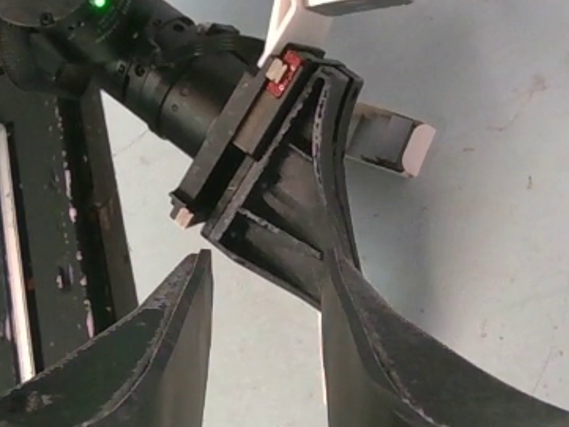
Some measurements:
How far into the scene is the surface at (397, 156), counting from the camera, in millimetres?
378
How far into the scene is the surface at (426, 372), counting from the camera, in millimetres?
85
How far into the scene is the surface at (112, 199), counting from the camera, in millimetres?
462
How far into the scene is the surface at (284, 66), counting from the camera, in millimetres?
288
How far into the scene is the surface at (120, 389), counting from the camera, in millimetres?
78
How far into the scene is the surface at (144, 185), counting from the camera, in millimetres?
448
